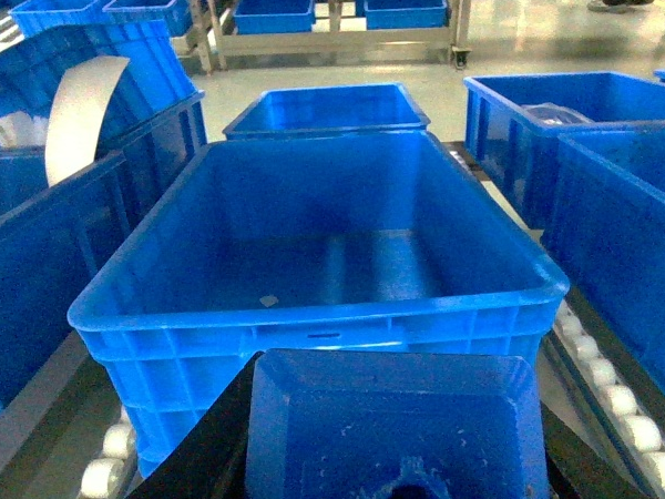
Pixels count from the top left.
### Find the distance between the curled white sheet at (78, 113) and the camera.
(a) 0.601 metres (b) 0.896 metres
a

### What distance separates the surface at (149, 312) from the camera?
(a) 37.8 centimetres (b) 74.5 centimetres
a

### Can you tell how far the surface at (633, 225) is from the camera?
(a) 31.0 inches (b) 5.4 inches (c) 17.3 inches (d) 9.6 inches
c

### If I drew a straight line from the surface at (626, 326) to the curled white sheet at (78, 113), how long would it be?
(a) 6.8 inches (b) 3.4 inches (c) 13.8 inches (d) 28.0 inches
d

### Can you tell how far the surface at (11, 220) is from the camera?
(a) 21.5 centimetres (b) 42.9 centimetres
b

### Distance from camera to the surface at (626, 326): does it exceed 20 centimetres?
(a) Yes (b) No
a

